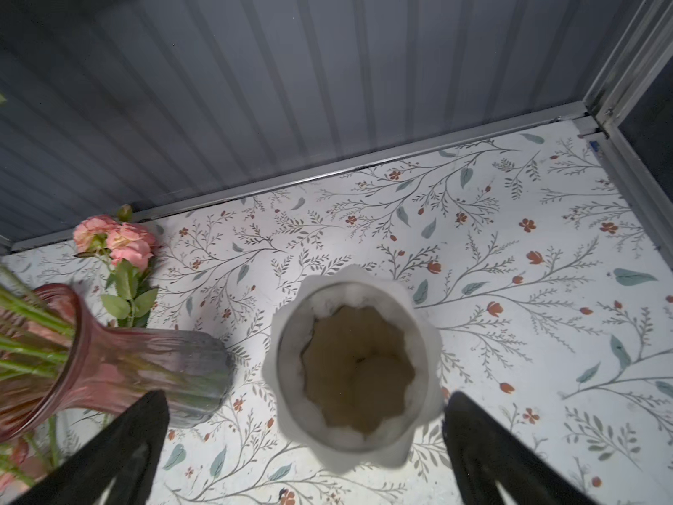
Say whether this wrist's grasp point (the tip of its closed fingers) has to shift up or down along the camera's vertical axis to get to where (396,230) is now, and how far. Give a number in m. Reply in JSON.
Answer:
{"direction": "up", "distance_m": 0.076}

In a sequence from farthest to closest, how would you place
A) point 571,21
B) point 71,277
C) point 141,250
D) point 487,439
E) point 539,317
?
point 71,277 → point 141,250 → point 571,21 → point 539,317 → point 487,439

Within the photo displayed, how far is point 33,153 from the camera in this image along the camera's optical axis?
40.6 cm

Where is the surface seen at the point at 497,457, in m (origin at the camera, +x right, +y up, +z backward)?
(0.041, -0.049, -0.078)

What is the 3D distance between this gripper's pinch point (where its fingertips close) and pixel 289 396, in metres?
0.022

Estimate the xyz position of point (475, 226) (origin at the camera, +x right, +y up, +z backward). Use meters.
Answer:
(0.172, 0.031, -0.379)

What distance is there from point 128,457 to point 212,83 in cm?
40.0

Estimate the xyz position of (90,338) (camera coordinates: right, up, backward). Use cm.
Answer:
(-17.3, -5.7, -18.1)

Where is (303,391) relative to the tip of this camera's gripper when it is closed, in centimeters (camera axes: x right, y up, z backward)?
(-0.3, -0.9, -3.1)

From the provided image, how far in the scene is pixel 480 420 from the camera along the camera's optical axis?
8.5 centimetres

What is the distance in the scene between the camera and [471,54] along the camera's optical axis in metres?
0.365

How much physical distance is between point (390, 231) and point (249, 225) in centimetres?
22.3

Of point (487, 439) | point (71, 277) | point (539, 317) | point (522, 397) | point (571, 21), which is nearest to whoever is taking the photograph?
point (487, 439)

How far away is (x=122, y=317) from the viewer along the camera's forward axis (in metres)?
0.391

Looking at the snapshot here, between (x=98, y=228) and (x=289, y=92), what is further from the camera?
(x=98, y=228)

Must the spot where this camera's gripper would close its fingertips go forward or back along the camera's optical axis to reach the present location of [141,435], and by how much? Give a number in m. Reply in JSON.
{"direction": "back", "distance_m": 0.023}

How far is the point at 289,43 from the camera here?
324 mm

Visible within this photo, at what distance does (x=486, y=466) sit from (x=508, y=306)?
0.941 ft

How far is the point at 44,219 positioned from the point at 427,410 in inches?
31.89

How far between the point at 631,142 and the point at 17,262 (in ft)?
3.565

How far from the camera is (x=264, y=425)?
329mm

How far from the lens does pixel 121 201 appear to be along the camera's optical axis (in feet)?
1.722

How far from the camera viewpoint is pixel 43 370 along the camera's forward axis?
19.5cm

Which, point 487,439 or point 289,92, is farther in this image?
point 289,92

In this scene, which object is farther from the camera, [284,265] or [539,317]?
[284,265]

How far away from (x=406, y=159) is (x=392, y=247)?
0.463 feet

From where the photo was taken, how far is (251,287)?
15.98 inches
